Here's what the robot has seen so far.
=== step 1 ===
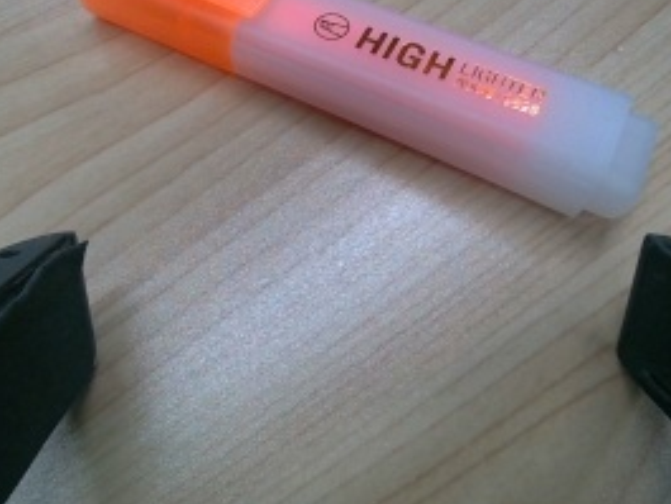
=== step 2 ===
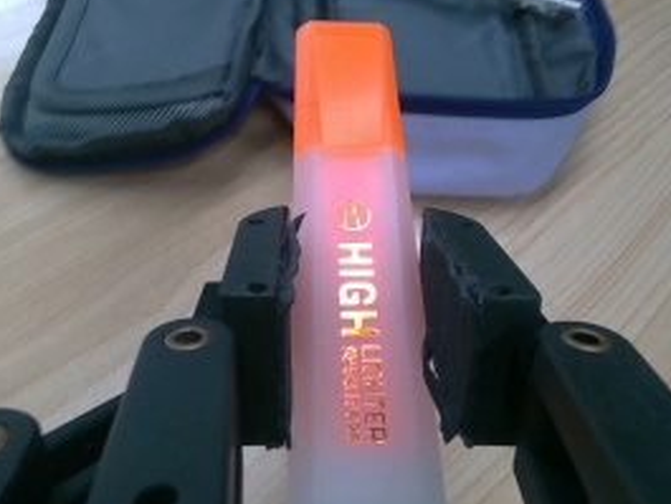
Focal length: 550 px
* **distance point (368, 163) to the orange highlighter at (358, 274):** 2.6 cm
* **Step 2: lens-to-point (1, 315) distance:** 17.4 cm
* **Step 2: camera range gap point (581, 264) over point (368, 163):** 9.5 cm
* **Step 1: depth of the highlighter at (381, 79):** 10.4 cm
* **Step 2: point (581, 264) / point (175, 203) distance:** 15.5 cm
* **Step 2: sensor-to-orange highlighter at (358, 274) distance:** 10.1 cm
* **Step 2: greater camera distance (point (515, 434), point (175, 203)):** point (175, 203)
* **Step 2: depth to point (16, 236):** 19.1 cm
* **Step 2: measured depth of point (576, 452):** 6.3 cm
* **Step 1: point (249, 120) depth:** 11.5 cm
